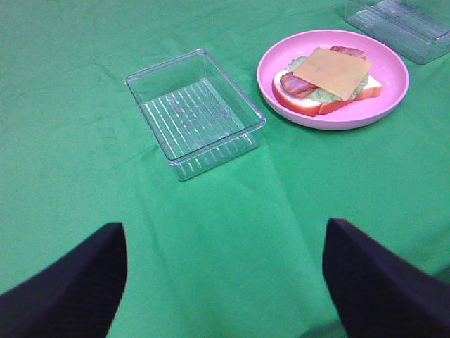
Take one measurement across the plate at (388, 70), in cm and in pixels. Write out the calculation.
True size ≈ 20.7 cm
Edge pixels: (257, 79), (408, 79)
Size in pixels = 408 - 257 = 151 px
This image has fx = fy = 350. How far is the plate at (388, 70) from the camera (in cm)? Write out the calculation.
Depth = focal length * true size / size in pixels = 350 * 20.7 / 151 = 48.0 cm
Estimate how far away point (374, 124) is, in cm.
47.4
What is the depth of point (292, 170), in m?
0.438
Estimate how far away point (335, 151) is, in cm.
45.1
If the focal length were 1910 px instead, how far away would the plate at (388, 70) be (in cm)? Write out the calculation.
Depth = focal length * true size / size in pixels = 1910 * 20.7 / 151 = 261.8 cm
